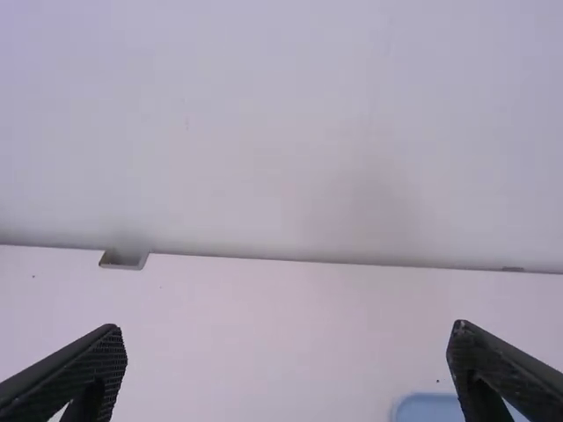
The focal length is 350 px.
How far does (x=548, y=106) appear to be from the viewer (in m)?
0.35

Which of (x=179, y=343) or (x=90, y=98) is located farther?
(x=179, y=343)

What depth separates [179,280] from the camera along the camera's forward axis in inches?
18.68

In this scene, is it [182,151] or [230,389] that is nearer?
[230,389]

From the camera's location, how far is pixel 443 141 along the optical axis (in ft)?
1.26

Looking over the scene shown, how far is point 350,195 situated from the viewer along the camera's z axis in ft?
1.45

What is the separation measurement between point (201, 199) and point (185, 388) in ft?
0.74

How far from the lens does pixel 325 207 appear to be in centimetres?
45.8

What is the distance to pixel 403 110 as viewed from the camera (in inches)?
14.25

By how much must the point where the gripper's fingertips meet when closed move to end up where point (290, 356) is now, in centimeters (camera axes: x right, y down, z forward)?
(0.9, 12.9, 30.4)

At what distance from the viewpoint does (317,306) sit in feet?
1.47

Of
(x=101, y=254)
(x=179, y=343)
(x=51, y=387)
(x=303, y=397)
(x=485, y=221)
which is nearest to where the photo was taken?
(x=51, y=387)

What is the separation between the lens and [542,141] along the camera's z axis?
1.242 feet

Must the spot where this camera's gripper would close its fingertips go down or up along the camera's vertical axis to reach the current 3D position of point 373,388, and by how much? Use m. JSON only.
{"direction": "down", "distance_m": 0.155}

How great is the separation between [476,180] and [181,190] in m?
0.37

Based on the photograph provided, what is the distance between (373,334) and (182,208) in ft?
0.98

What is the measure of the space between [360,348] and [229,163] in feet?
0.89

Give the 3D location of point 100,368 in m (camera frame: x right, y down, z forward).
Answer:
(-0.045, 0.038, 0.084)

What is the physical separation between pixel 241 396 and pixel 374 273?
24.1 centimetres

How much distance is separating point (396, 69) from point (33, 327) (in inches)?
19.90

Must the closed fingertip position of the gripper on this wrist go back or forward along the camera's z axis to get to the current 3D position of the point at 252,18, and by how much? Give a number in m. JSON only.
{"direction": "forward", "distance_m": 0.215}

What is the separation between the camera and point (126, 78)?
35.4 centimetres

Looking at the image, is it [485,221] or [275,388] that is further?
[485,221]

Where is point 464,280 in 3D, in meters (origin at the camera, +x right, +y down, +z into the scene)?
(0.257, 0.092, 0.486)

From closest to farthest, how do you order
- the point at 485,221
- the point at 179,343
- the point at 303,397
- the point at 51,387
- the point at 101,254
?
the point at 51,387
the point at 303,397
the point at 179,343
the point at 485,221
the point at 101,254

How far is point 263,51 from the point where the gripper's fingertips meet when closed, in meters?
0.30

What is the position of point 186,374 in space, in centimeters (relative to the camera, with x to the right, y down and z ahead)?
(-10.6, 17.6, 38.1)
